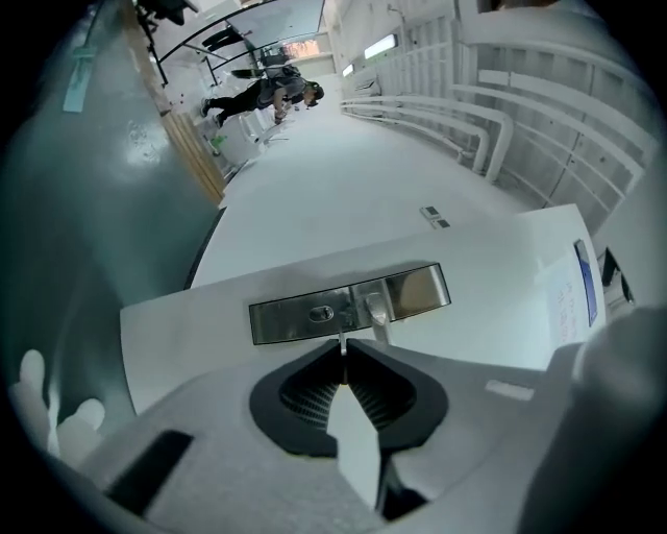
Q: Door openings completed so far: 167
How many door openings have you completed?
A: 167 door openings
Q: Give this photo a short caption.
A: Gripper at a door handle
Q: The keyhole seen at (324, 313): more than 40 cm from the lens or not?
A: no
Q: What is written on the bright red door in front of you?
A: The door is white, not red.
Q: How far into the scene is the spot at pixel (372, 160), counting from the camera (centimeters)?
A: about 115.7 cm
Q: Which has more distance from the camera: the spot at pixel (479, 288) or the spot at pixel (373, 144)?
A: the spot at pixel (373, 144)
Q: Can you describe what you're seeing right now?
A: My gripper is in front of a white door with a metal handle plate, and beyond it is a bright room with white railings and a person in dark clothes, all seen turned sideways.
